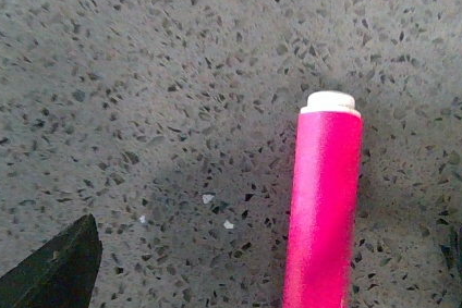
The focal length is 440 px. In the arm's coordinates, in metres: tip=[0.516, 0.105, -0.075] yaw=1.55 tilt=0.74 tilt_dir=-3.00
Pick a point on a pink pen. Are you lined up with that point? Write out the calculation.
Pink pen: pixel (317, 242)
Spot straight below the gripper: (270, 229)
Gap right in the picture ≈ 0.011 m
Gap up in the picture ≈ -0.003 m
Picture right, in the arm's axes = (cos(yaw), sin(yaw)) = (cos(1.55), sin(1.55)) = (0.021, 1.000)
Picture up, in the arm's axes = (-sin(yaw), cos(yaw)) = (-1.000, 0.021)
Move = gap right × picture right + gap up × picture up = 0.011 × (0.021, 1.000) + (-0.003) × (-1.000, 0.021) = (0.003, 0.011) m
New position = tip + move = (0.516, 0.105) + (0.003, 0.011) = (0.519, 0.116) m
Length of the move = √(0.003² + 0.011²) = 0.011 m
Lined up (within 0.02 m)? 0.011 < 0.02, so yes
